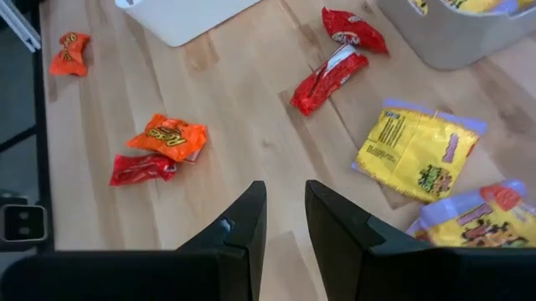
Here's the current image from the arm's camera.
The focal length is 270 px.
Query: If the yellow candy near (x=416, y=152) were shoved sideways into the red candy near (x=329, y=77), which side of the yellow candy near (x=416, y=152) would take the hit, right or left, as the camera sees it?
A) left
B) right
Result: A)
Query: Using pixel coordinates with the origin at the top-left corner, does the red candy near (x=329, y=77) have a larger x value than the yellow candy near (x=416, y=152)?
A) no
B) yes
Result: A)
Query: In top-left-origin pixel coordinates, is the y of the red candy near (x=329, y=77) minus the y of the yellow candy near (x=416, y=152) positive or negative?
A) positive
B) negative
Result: B)
